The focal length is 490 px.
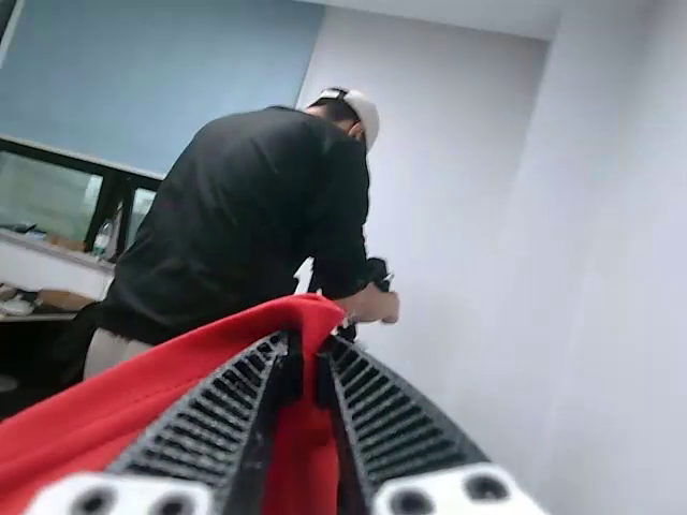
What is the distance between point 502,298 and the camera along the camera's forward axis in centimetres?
154.4

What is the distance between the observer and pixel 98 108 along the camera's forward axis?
2190 millimetres

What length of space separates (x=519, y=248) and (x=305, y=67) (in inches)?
47.13

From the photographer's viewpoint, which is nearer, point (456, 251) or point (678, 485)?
point (678, 485)

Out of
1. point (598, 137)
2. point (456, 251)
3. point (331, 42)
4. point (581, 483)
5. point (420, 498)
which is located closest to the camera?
point (420, 498)

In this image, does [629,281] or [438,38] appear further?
[438,38]

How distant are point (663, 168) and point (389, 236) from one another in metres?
0.934

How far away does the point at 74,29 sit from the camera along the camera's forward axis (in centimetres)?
228.5

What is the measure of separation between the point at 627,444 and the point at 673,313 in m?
0.297

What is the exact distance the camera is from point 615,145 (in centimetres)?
148.6

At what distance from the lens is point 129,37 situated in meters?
2.243

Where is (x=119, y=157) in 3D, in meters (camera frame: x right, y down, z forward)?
(-0.946, -0.410, 2.127)

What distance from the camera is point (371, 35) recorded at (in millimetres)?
2081

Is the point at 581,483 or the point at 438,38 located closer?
the point at 581,483

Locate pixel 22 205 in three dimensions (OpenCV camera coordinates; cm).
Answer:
(-136.4, -20.0, 211.6)

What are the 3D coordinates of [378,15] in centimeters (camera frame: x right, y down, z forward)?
(17.4, -100.9, 209.1)

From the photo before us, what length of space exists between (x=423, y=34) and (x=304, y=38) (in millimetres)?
513

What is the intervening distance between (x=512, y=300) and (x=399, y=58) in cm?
112.3

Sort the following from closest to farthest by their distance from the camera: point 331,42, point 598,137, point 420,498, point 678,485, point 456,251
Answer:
1. point 420,498
2. point 678,485
3. point 598,137
4. point 456,251
5. point 331,42

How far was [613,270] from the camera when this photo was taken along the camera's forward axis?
130.1 cm

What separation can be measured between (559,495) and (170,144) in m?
1.893

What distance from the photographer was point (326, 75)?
2.083 meters

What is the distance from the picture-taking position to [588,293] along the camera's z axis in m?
1.398
